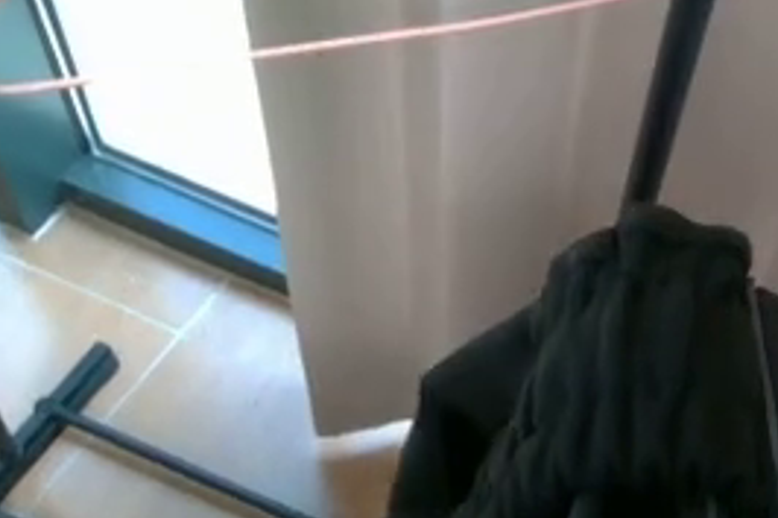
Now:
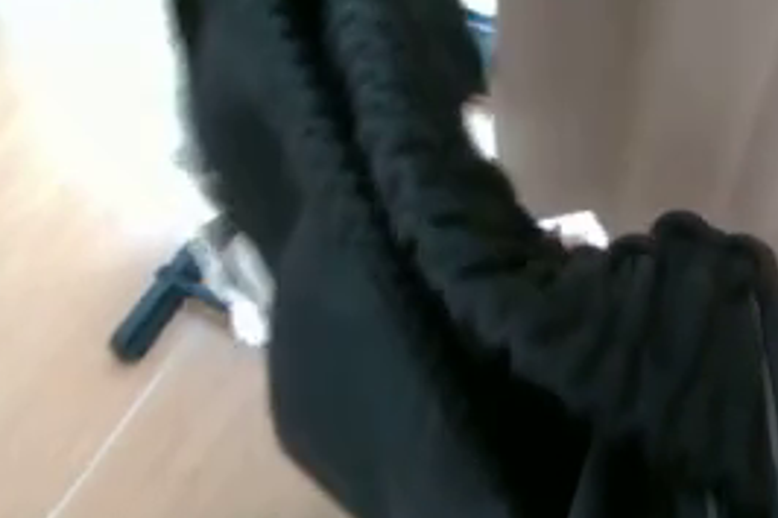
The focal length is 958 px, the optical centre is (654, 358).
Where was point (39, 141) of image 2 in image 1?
out of view
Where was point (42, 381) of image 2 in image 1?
out of view
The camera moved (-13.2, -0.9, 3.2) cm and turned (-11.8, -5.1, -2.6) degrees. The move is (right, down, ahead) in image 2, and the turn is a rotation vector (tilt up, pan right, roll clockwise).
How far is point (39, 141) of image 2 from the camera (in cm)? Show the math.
In image 1: out of view, so can't triangulate
Depth ≈ 136.1 cm
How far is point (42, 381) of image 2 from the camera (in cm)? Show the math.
In image 1: out of view, so can't triangulate
Depth ≈ 123.3 cm
